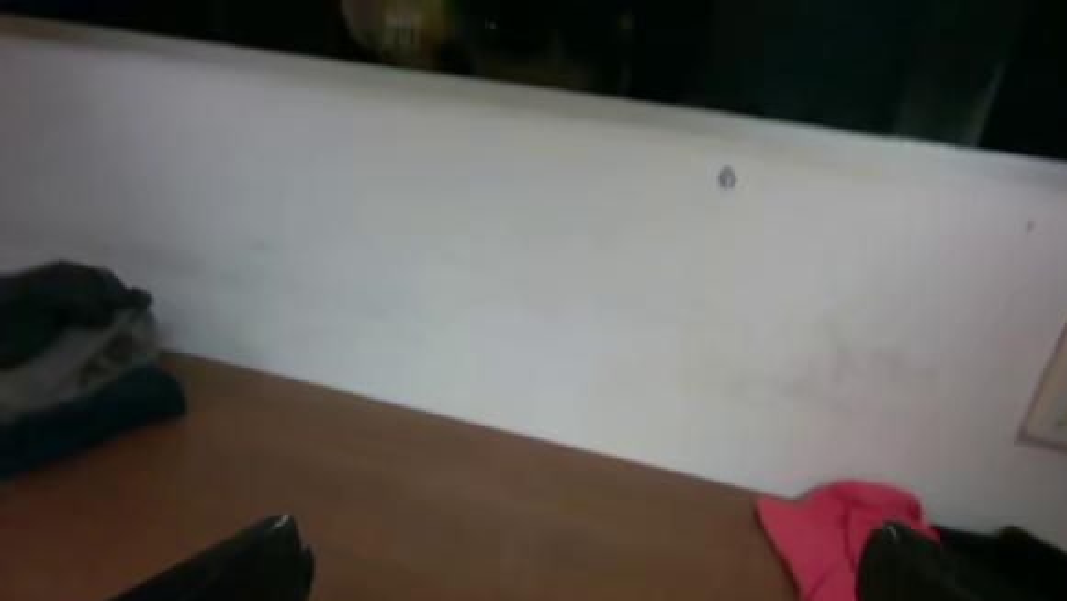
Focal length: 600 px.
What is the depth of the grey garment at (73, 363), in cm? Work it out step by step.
Real size ≈ 6.4 cm
Opposite edges: (63, 333), (85, 394)
Size in pixels = √((85 − 63)² + (394 − 333)²) = 65 px
Distance from the camera = focal length × real size ÷ size in pixels = 600 × 6.4 ÷ 65 = 59.1 cm
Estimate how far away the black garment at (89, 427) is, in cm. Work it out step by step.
Real size ≈ 4.7 cm
Opposite edges: (79, 399), (95, 444)
Size in pixels = √((95 − 79)² + (444 − 399)²) = 48 px
Distance from the camera = focal length × real size ÷ size in pixels = 600 × 4.7 ÷ 48 = 58.8 cm
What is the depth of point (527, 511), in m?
0.586
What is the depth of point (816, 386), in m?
0.625
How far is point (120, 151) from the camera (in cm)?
72.2
